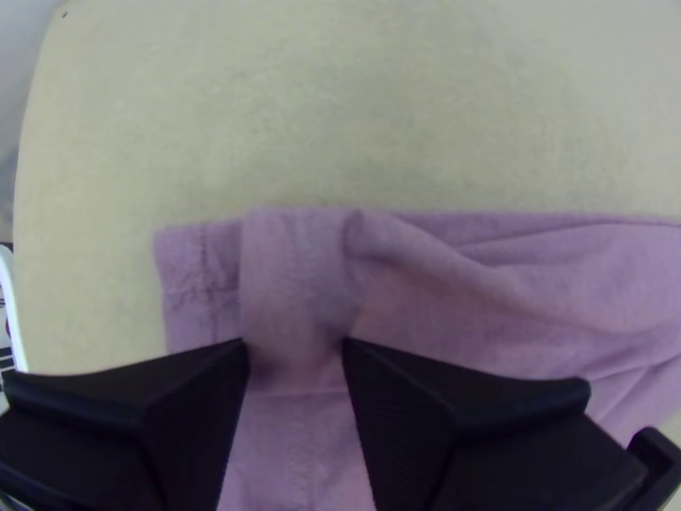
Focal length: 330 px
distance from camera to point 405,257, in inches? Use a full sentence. The z-distance from the camera to point 405,257 is 4.5 inches.
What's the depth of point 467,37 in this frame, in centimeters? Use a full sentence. The camera is separated from point 467,37 by 13.0 centimeters.
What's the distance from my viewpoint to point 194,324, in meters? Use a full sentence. Measured from the camera, point 194,324 is 0.122 meters away.
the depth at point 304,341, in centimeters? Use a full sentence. The estimated depth of point 304,341 from the camera is 11.0 centimeters.
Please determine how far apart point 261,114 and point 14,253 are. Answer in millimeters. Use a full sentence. The 3D distance between point 261,114 and point 14,253 comes to 196 millimeters.
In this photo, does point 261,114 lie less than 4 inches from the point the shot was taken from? No.
